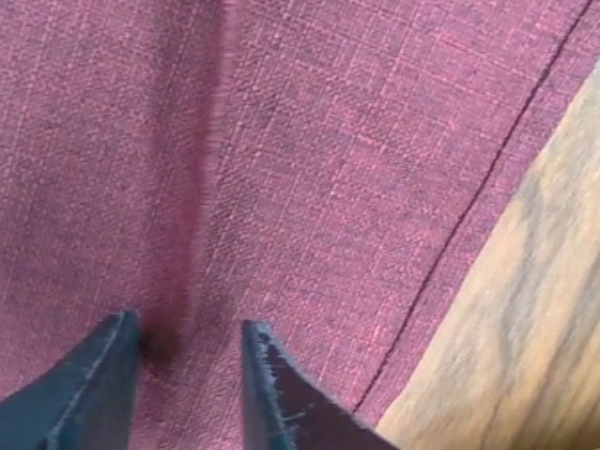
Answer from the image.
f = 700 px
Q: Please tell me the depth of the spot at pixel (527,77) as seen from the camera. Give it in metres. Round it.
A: 0.15
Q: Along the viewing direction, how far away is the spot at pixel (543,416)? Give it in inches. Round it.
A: 8
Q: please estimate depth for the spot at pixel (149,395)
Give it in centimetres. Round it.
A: 16
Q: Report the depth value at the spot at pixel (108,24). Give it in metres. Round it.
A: 0.13
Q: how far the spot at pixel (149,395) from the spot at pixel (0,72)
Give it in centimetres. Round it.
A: 8
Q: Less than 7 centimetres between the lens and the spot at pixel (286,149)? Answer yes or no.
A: no
